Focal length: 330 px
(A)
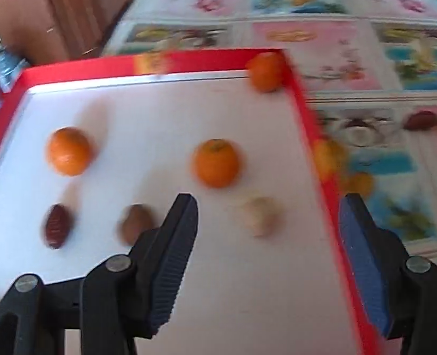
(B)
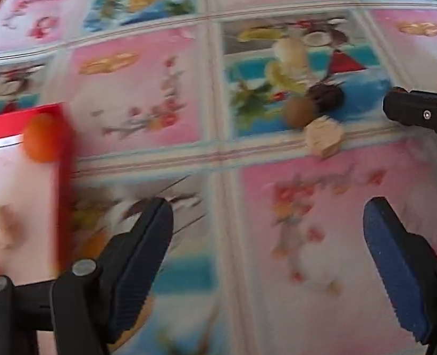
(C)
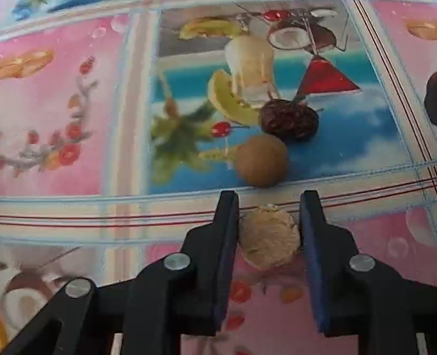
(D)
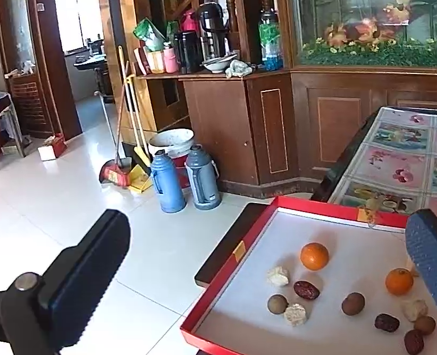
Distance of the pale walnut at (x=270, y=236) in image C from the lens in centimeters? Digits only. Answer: 11.7
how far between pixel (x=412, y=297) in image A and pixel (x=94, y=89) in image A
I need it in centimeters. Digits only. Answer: 29.4
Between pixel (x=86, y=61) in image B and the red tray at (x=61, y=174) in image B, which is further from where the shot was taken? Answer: pixel (x=86, y=61) in image B
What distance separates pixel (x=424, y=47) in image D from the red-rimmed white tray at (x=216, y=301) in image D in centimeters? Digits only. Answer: 147.5
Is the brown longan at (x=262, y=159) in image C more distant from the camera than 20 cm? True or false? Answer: False.
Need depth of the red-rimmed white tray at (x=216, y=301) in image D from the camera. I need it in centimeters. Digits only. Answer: 35.7
